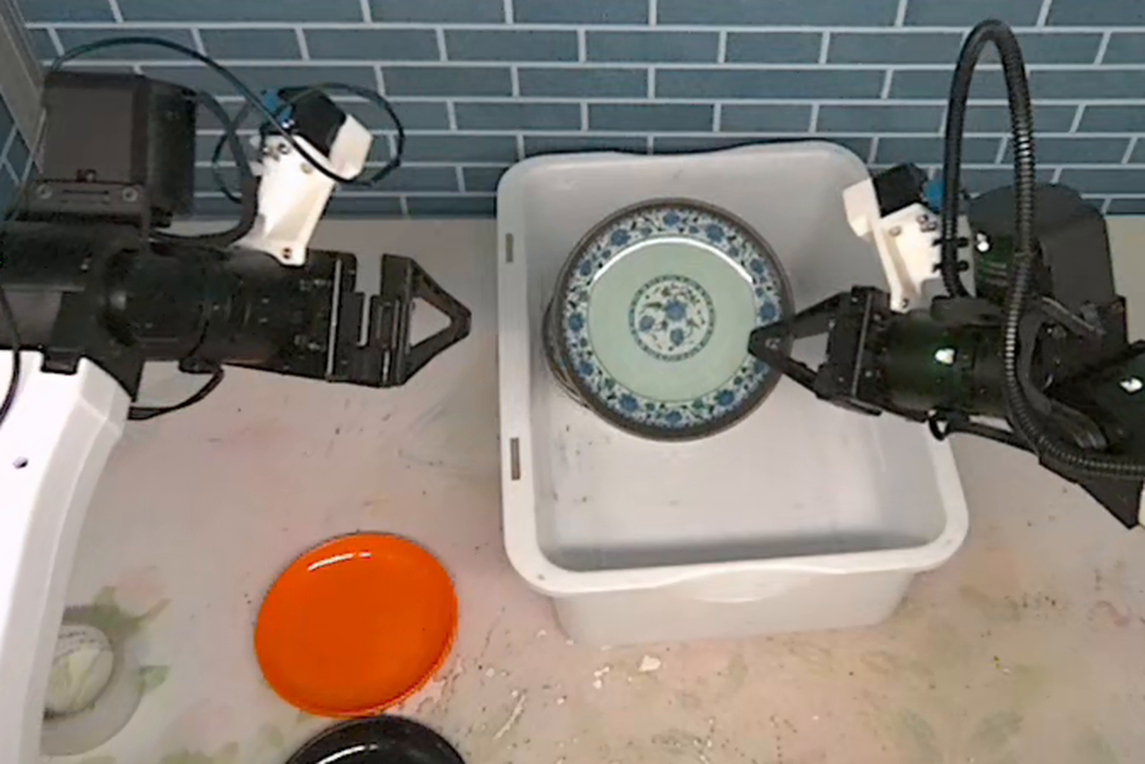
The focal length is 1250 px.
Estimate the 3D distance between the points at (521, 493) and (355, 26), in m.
0.48
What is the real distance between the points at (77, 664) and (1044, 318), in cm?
74.7
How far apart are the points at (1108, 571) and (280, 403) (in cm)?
70.8
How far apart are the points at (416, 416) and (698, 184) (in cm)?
32.0
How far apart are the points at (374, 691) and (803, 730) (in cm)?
31.5
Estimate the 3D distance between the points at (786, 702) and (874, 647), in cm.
8.1
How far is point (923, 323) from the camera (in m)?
0.70
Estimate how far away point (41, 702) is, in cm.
45.6
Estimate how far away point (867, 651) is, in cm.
95.1
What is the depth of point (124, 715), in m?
0.91
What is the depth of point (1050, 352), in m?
0.62
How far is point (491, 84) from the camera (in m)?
1.14
